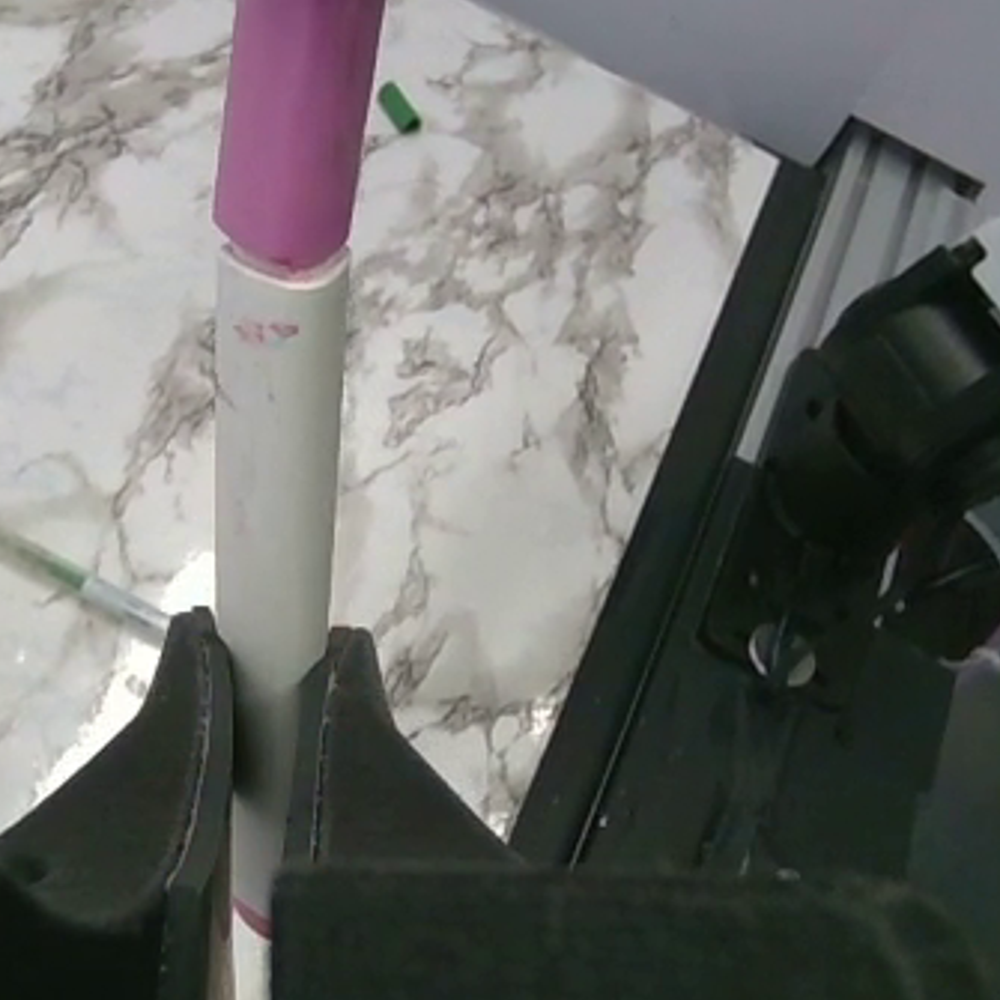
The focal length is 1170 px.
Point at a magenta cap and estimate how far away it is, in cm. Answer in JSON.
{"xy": [311, 7], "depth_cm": 9.6}
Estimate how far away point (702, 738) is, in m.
0.48
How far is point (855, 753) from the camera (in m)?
0.49
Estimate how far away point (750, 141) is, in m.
0.70
